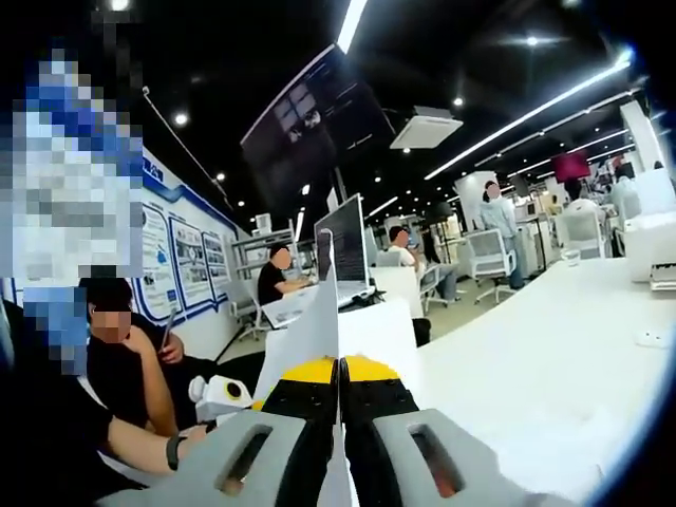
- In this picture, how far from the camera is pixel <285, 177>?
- 0.73 m.
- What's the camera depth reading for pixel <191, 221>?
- 2.61 m.
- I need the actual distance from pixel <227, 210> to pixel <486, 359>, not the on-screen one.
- 5.05 m.
